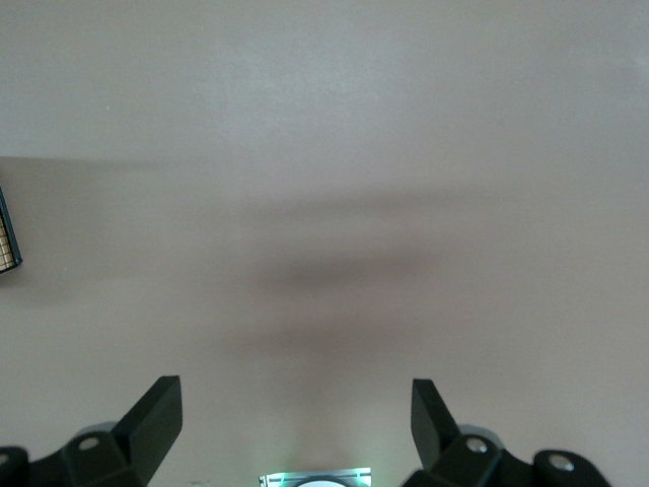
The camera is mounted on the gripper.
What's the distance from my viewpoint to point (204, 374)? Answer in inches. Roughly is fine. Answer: Maybe 25 inches.
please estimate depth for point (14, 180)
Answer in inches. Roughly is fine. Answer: Around 21 inches.
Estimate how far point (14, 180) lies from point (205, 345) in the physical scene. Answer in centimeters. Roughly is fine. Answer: That's roughly 36 centimeters.
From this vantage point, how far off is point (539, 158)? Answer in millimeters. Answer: Around 544 millimeters.
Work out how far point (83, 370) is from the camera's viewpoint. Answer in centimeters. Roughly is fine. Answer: The camera is 63 centimeters from point (83, 370).
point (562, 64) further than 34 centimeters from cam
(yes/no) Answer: yes
